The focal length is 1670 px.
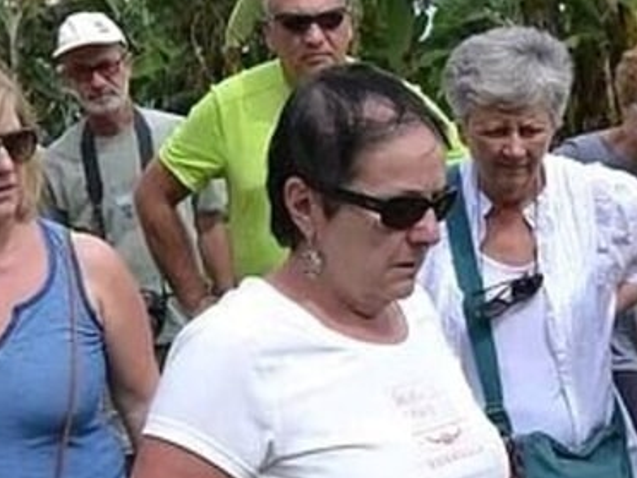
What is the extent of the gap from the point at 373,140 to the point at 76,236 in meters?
1.04

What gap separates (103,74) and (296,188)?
9.12ft

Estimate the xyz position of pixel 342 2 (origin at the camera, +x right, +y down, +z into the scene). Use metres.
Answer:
(0.06, -0.60, 4.28)

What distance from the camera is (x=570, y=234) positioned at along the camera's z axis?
131 inches

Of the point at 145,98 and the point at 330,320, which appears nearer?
the point at 330,320

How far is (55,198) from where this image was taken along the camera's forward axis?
16.5 ft

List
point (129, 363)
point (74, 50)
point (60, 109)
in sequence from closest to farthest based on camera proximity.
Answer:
1. point (129, 363)
2. point (74, 50)
3. point (60, 109)

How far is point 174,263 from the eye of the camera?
15.0 feet

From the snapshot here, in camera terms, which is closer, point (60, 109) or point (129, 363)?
point (129, 363)

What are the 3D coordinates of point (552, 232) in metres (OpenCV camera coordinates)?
(0.47, -0.01, 3.30)

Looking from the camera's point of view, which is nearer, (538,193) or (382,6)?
(538,193)

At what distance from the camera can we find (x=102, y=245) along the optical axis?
10.2 feet

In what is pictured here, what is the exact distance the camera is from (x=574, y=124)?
11404mm

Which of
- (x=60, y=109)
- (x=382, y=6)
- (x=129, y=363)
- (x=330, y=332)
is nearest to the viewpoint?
(x=330, y=332)

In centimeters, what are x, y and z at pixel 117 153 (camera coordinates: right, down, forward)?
(-59, -25, 504)

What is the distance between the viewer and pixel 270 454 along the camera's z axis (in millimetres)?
2117

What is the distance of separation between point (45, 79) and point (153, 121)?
8579mm

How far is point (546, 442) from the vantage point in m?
3.09

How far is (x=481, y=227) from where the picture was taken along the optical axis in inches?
130

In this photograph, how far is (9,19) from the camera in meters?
12.5

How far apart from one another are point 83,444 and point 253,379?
3.13 feet

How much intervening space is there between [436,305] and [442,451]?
0.97 metres

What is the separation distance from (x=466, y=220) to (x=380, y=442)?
44.9 inches
